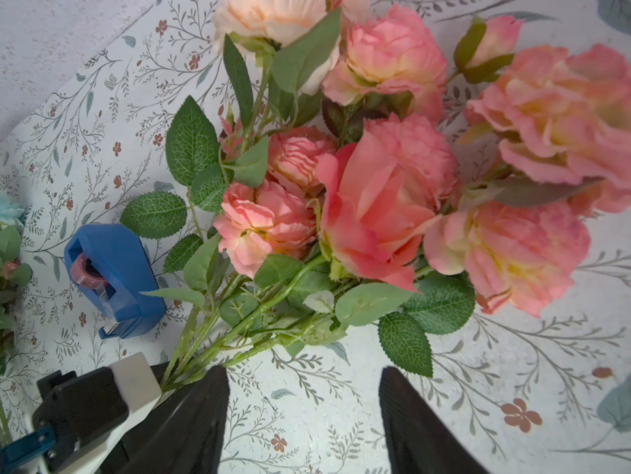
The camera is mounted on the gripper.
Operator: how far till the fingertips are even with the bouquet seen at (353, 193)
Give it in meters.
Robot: 0.062 meters
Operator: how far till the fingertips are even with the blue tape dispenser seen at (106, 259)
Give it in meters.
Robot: 0.165 meters
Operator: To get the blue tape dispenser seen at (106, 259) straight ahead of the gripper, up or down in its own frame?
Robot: down
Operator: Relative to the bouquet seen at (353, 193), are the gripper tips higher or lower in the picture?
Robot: lower
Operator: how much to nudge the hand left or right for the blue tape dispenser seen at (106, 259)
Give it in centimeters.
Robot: left: 20.4 centimeters
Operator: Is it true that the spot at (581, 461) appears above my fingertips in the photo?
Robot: no
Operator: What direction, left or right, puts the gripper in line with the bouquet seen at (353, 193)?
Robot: right
